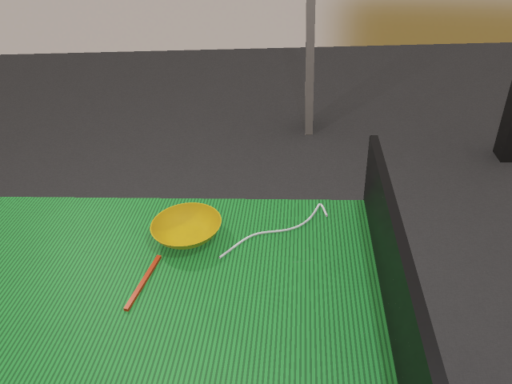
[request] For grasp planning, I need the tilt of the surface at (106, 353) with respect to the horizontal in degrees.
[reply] 0 degrees
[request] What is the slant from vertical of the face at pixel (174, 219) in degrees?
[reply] 50 degrees
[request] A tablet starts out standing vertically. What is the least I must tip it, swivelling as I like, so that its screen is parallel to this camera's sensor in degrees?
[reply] 34 degrees
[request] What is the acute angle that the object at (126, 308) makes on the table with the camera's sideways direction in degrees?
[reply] 76 degrees
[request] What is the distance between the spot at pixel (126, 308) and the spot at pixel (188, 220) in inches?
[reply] 12 inches
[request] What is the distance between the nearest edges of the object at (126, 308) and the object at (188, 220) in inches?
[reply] 1 inch
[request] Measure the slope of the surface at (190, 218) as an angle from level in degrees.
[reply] 33 degrees
